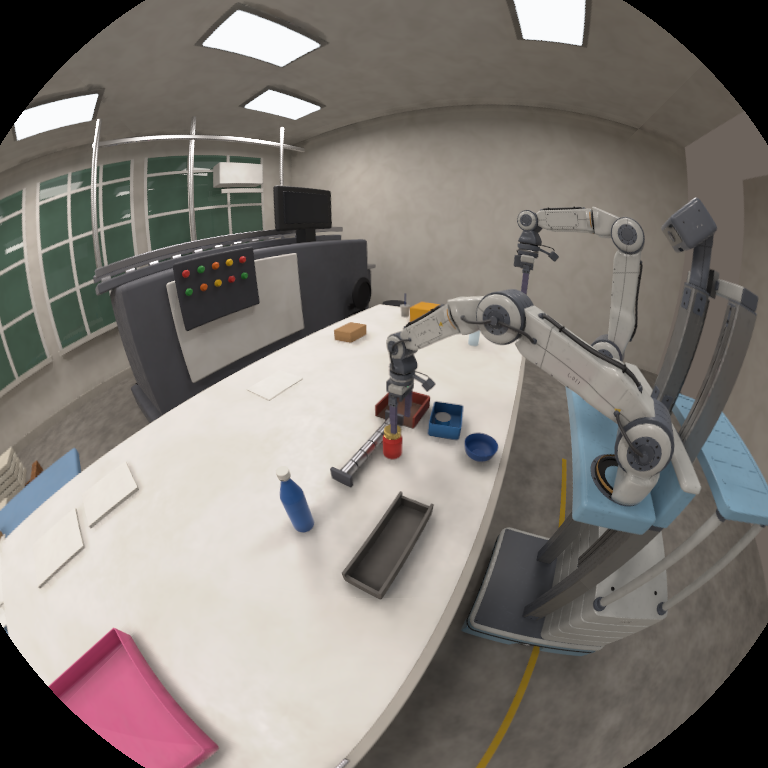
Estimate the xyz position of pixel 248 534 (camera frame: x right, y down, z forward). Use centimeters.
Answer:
(-34.6, 38.5, 56.4)

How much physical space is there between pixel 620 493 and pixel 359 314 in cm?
213.1

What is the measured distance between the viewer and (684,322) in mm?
290

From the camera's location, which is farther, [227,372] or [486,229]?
[486,229]

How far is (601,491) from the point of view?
0.331 m

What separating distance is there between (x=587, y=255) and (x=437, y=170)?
2790 millimetres

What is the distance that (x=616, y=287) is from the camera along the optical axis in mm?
472

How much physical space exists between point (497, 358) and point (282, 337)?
6.930 feet

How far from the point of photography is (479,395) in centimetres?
112.3

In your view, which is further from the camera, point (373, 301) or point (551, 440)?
point (373, 301)

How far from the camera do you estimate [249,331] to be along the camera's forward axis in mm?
2276

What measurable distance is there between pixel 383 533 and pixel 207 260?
2.125 m

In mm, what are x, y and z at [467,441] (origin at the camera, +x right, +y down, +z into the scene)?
(265, 183, 827)

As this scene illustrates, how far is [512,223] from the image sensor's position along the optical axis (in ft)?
11.263

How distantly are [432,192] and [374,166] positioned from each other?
1300mm

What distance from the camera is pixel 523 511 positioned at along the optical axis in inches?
56.77

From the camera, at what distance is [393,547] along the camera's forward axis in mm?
554

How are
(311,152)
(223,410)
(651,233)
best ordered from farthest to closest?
(311,152) → (651,233) → (223,410)

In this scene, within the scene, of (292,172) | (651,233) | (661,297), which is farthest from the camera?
(292,172)

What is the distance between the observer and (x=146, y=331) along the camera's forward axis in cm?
145.6

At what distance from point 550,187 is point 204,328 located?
15.801 ft

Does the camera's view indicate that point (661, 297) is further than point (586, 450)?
Yes

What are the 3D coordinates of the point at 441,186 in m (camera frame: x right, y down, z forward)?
(0.961, -3.302, 3.660)
